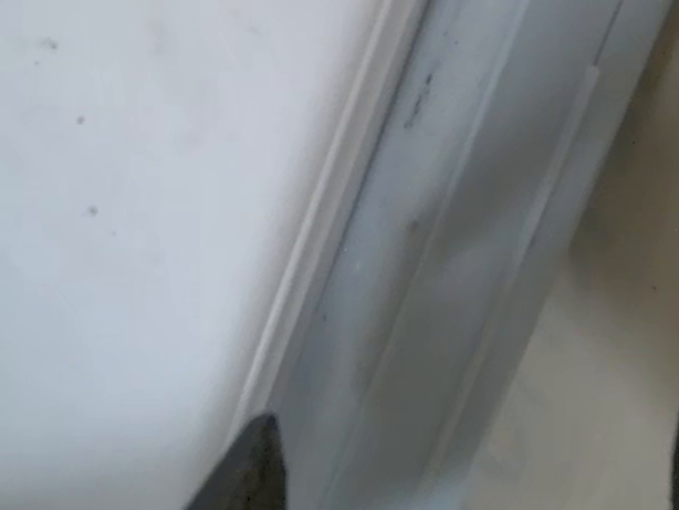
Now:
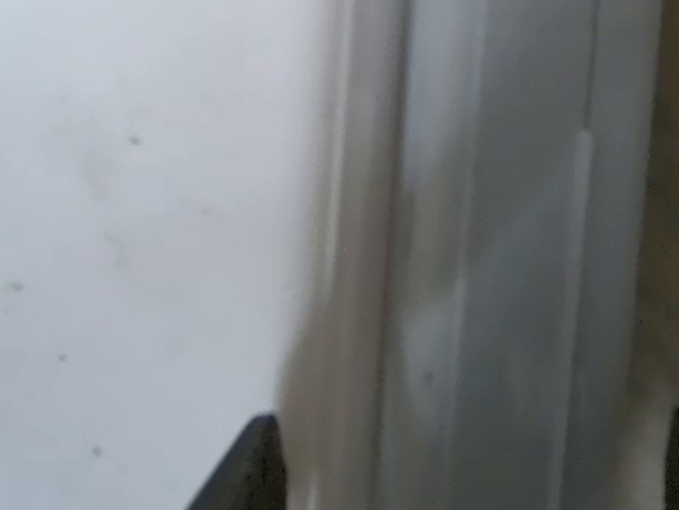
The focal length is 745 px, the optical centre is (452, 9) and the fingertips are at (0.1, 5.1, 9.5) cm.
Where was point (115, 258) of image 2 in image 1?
[155, 46]
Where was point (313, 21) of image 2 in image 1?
out of view
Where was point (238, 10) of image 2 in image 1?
out of view
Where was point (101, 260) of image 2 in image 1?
[141, 44]
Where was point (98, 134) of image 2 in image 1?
out of view
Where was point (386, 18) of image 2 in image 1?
out of view
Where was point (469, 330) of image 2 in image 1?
[457, 194]
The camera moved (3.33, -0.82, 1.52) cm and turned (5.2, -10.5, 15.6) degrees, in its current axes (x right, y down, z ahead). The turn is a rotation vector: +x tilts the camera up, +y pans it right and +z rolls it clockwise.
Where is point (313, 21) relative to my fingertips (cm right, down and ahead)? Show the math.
In image 1: out of view, so can't triangulate
Depth by eye ≈ 9.9 cm
Right of the camera = (x - centre x) · depth / focal length = (313 - 452) · 9.9 / 745 = -1.8 cm
Down from the camera = (y - centre y) · depth / focal length = (21 - 9) · 9.9 / 745 = 0.2 cm
From the fingertips = (right, down, depth) - fingertips = (-1.8, 0.2, 9.9) - (0.1, 5.1, 9.5) = (-1.9, -4.9, 0.4) cm
Would the fingertips close on that exact spot? no
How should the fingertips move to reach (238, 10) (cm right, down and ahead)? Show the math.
In image 1: out of view, so can't triangulate
Depth by eye ≈ 10.2 cm
Right of the camera = (x - centre x) · depth / focal length = (238 - 452) · 10.2 / 745 = -2.9 cm
Down from the camera = (y - centre y) · depth / focal length = (10 - 9) · 10.2 / 745 = 0.0 cm
From the fingertips = (right, down, depth) - fingertips = (-2.9, 0.0, 10.2) - (0.1, 5.1, 9.5) = (-3.0, -5.1, 0.7) cm
Would the fingertips close on that exact spot? no
